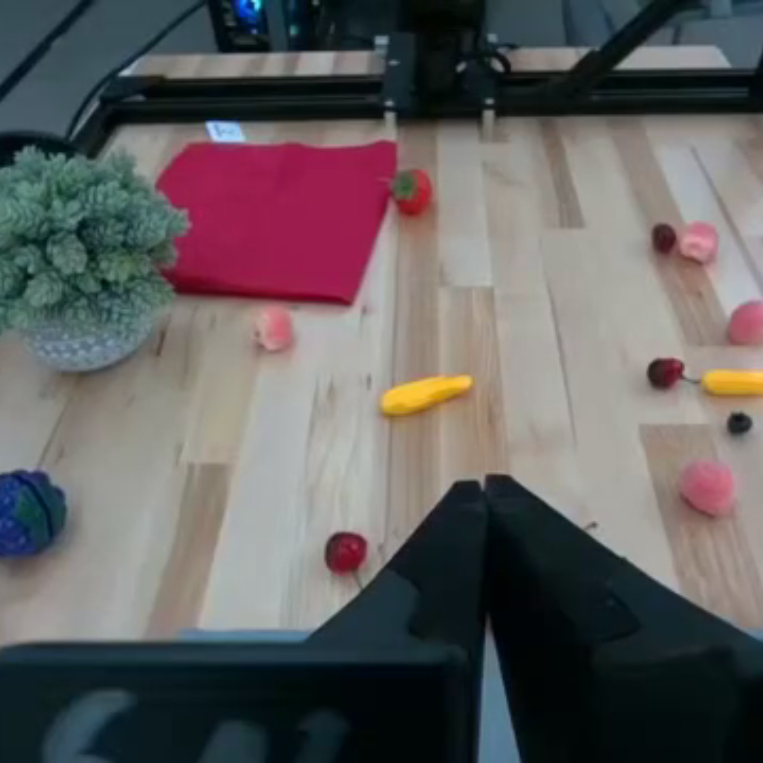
Is the pink toy fruit located at (708, 477) more than 2 in in width? True or false? false
which of the small dark berry located at (740, 422) and the red toy strawberry located at (412, 187) does the camera see from farther away the red toy strawberry
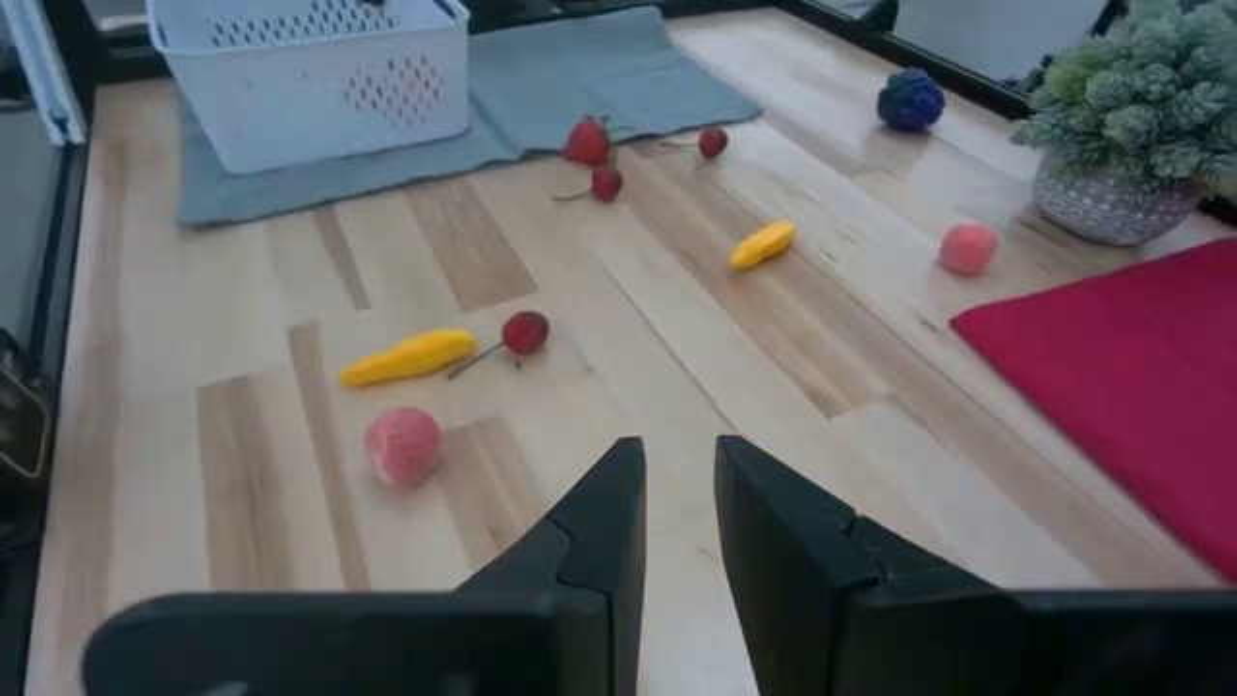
Is the pink ball located at (406, 434) more than 3 in in width? True or false? false
